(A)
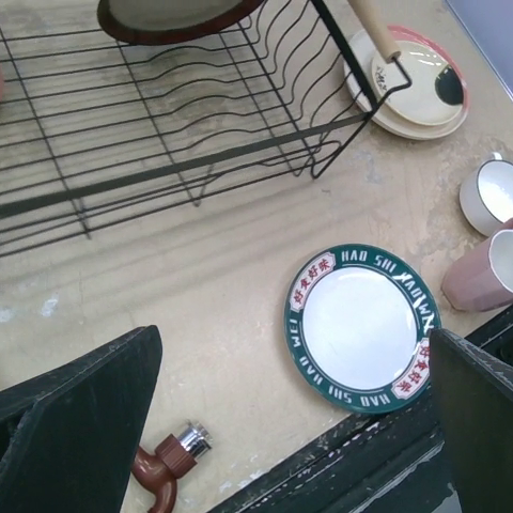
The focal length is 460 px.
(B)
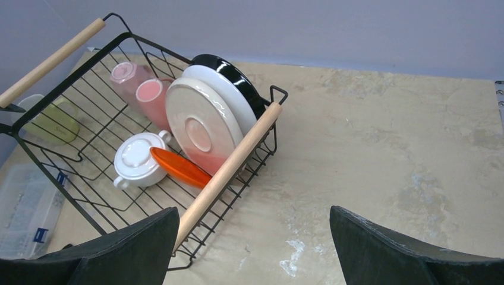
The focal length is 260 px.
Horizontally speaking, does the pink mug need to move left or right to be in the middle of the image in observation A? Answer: left
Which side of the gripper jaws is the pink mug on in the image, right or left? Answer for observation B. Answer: left
